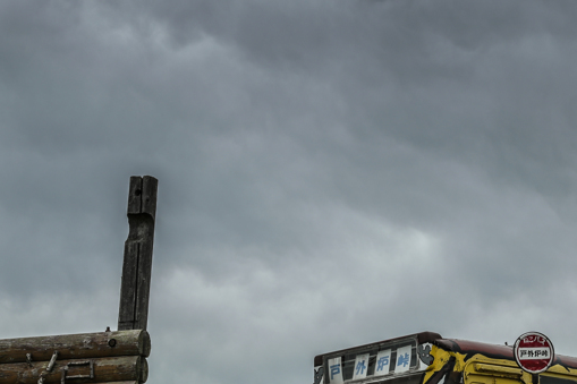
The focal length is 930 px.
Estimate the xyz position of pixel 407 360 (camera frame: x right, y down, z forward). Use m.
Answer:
(1.42, 2.02, 11.00)

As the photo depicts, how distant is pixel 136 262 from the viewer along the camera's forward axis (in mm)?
8966

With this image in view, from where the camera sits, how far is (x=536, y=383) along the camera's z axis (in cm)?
1043

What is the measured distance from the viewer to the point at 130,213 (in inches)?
363

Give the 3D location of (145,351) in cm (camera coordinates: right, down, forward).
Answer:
(-131, 149, 878)

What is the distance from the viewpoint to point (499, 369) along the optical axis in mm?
10684

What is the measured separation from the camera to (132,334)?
8.78 meters

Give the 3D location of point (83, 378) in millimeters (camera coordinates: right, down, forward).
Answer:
(-1897, 1746, 8871)

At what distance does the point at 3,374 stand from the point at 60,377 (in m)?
0.66

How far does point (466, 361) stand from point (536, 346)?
85cm

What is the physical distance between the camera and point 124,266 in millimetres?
8985

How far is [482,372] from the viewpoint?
34.7 ft

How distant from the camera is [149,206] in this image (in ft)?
30.3

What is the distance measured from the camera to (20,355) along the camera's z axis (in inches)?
365
